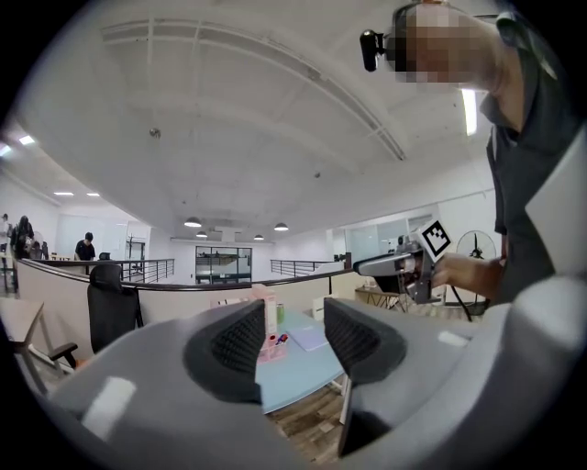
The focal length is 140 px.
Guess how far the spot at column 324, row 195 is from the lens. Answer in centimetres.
about 467.9 centimetres
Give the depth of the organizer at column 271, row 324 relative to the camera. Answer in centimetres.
about 58.8 centimetres
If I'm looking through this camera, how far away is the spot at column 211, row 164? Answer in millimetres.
about 3072 millimetres
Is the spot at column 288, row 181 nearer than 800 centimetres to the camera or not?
yes
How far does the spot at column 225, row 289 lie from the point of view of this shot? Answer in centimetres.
about 95.4 centimetres
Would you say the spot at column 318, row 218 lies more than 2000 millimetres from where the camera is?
yes
